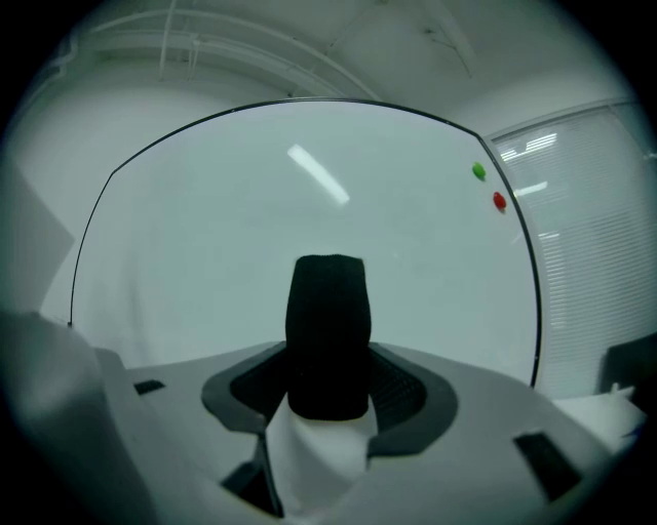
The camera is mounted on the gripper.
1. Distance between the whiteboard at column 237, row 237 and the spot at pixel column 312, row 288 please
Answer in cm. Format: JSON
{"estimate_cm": 12.5}
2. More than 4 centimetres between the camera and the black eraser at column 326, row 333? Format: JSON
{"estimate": true}
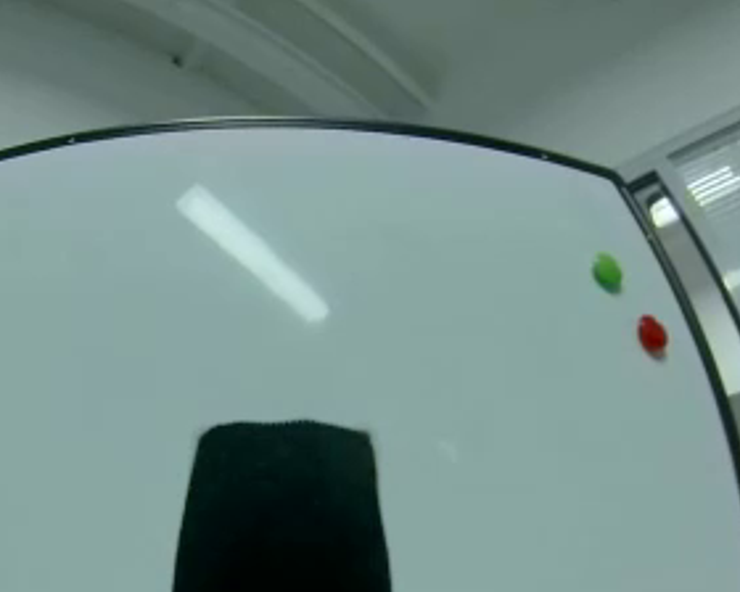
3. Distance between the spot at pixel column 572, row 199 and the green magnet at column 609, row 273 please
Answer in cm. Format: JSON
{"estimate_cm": 9.8}
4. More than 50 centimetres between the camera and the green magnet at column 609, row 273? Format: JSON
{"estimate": false}
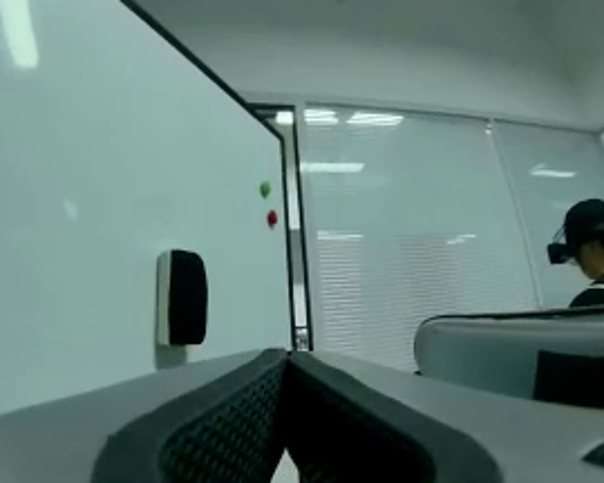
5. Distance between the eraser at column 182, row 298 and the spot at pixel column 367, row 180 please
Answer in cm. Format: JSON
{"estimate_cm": 145.8}
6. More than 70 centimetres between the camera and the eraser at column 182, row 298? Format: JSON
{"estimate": false}
